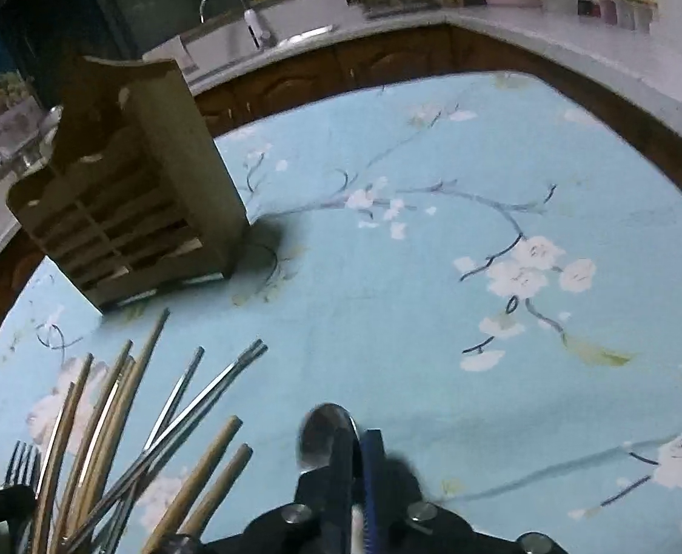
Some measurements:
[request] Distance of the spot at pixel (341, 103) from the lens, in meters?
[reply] Roughly 0.457 meters from the viewpoint.
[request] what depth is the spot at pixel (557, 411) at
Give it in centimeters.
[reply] Somewhere near 11.5 centimeters.
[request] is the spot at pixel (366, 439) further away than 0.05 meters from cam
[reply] yes
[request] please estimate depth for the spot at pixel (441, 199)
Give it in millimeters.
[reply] Approximately 231 millimeters.
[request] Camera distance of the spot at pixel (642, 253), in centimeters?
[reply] It's about 15.3 centimeters away.
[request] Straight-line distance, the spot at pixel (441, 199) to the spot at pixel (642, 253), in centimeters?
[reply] The distance is about 12.9 centimeters.
